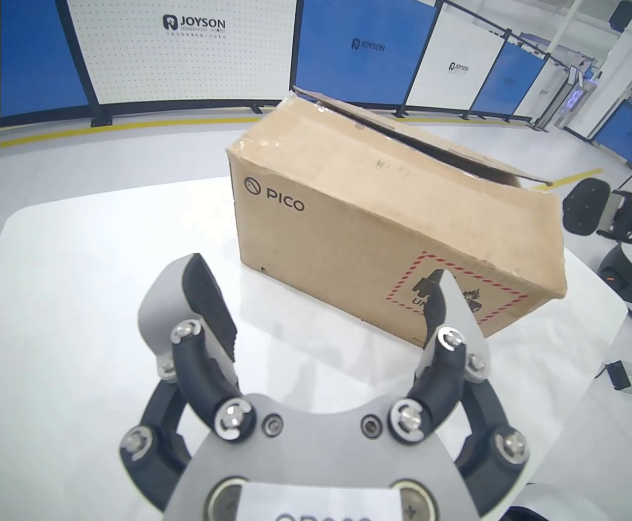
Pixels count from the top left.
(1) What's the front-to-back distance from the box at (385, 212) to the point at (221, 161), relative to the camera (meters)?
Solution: 1.369 m.
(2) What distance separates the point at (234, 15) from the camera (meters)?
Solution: 1.483 m.
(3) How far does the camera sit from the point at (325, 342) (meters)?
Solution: 0.285 m.
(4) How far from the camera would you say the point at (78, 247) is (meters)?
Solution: 0.298 m.
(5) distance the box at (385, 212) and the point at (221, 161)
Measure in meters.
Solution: 1.677 m.
